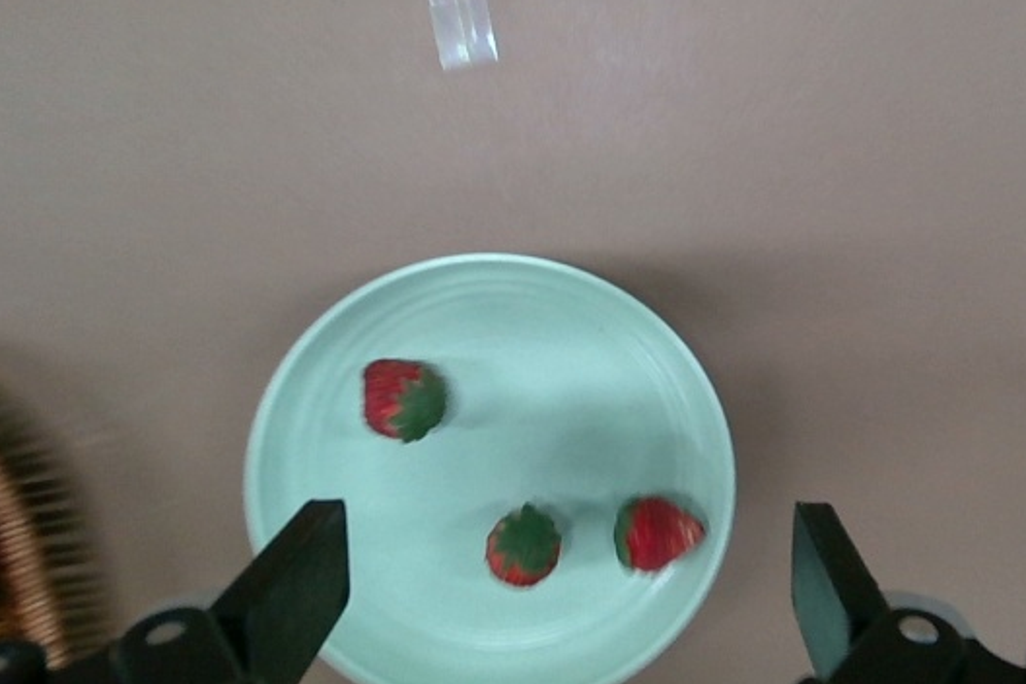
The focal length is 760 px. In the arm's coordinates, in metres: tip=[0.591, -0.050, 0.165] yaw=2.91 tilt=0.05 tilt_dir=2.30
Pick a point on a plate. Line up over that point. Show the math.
Plate: pixel (556, 352)
Spot straight below the gripper: (580, 335)
Error right in the image ≈ -0.010 m
Error up in the image ≈ -0.007 m
Image right, in the arm's axes = (cos(yaw), sin(yaw)) = (cos(2.91), sin(2.91)) = (-0.973, 0.230)
Image up, in the arm's axes = (-sin(yaw), cos(yaw)) = (-0.230, -0.973)
Move = error right · image right + error up · image up = -0.010 · (-0.973, 0.230) + (-0.007) · (-0.230, -0.973) = (0.011, 0.005) m
New position = tip + move = (0.591, -0.050) + (0.011, 0.005) = (0.602, -0.045) m
Length of the move = √(0.011² + 0.005²) = 0.012 m
Lined up before moving (within 0.02 m)? 0.012 < 0.02, so yes
